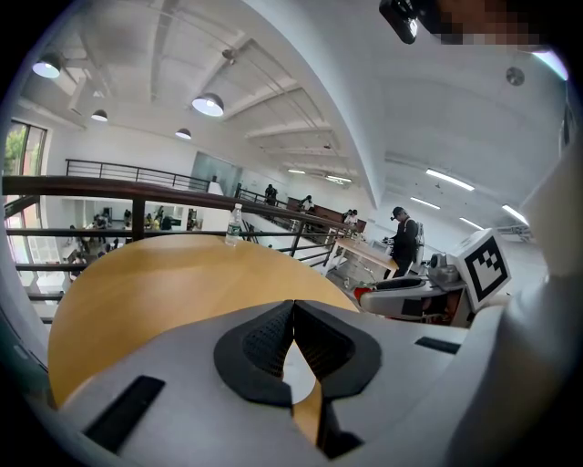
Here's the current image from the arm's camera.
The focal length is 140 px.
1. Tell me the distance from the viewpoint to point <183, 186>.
About 409.8 cm.
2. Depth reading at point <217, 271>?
About 47.6 cm.
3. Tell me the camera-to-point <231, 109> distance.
About 334.3 cm.
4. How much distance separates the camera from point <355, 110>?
About 133.9 cm.
